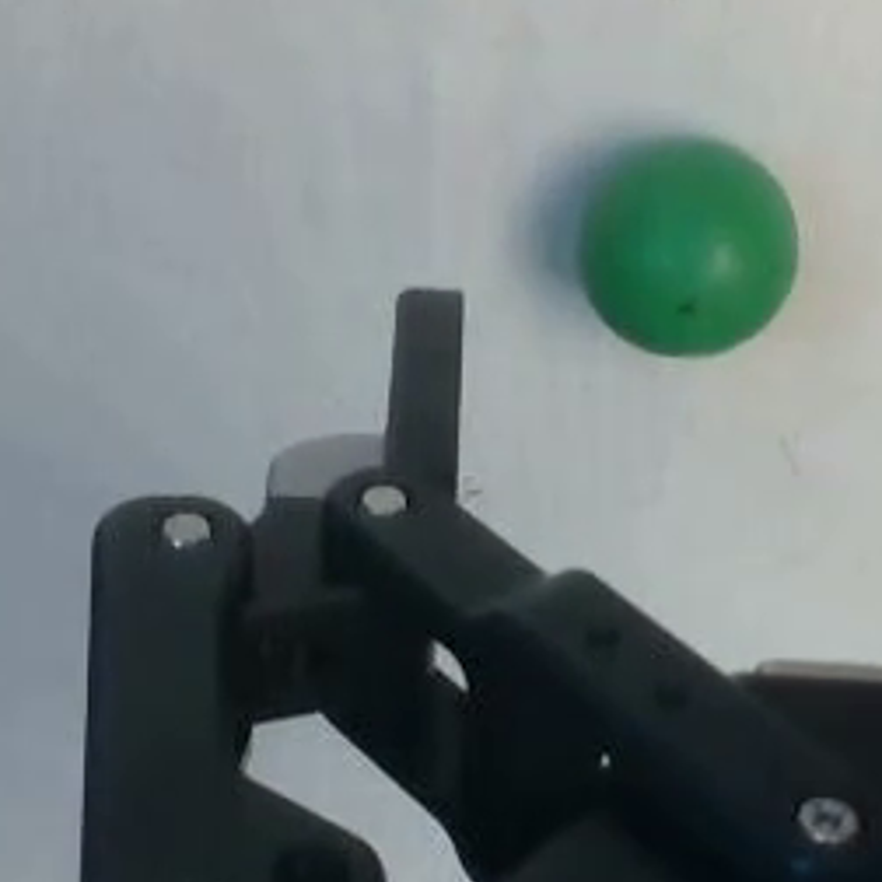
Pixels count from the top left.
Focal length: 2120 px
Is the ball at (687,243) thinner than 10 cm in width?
yes
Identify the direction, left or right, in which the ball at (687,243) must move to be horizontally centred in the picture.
left
